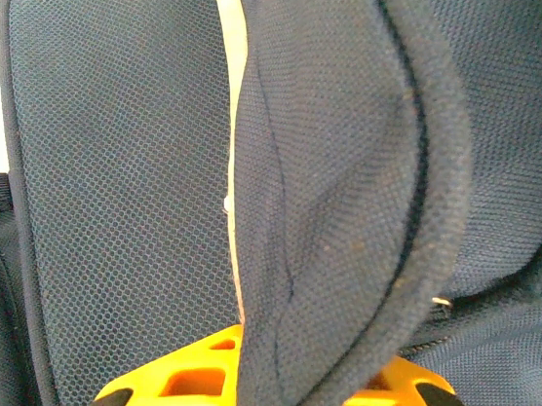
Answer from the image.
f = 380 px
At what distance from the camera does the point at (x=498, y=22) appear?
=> Looks like 7.0 centimeters.
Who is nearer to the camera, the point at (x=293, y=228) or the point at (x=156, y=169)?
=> Going with the point at (x=293, y=228).
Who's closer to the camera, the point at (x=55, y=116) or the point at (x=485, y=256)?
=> The nearer one is the point at (x=485, y=256).
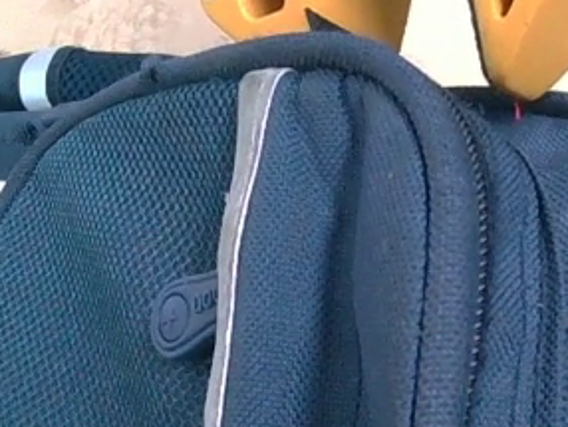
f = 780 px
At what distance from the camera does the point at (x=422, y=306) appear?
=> Looks like 9.8 centimeters.
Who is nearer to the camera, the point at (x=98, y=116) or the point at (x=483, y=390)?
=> Going with the point at (x=483, y=390).
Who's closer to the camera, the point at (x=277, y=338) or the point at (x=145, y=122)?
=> The nearer one is the point at (x=277, y=338).
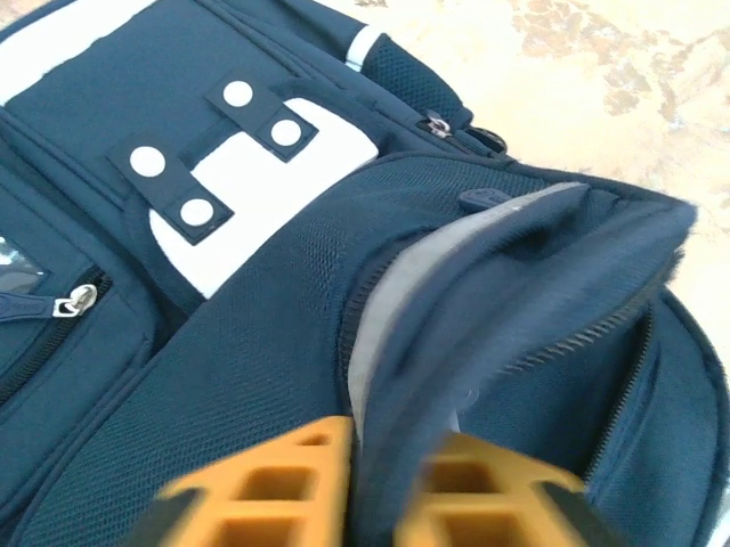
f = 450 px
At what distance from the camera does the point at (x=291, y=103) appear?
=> Looks like 23.2 centimeters.
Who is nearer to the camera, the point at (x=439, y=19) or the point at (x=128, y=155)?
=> Going with the point at (x=128, y=155).
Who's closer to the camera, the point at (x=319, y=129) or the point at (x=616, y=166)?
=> The nearer one is the point at (x=319, y=129).
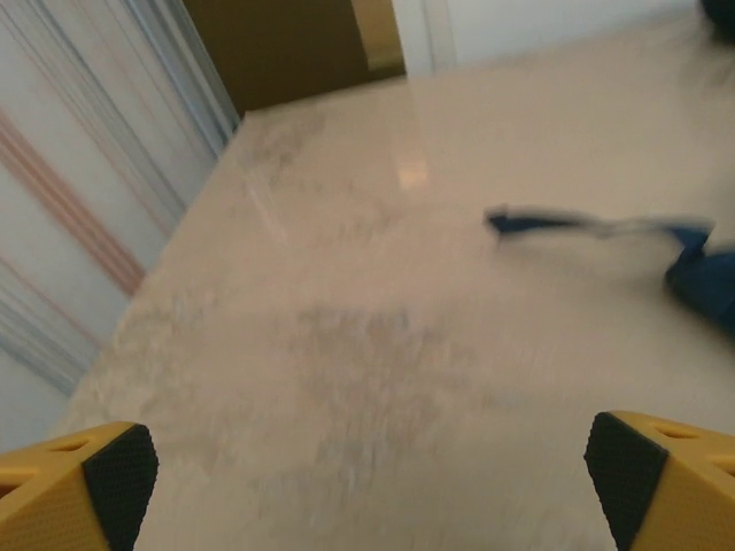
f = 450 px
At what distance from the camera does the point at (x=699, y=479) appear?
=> Looks like 6.4 centimeters.
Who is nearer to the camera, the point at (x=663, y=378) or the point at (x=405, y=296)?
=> Going with the point at (x=663, y=378).
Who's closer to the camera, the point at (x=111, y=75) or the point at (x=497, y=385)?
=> The nearer one is the point at (x=497, y=385).
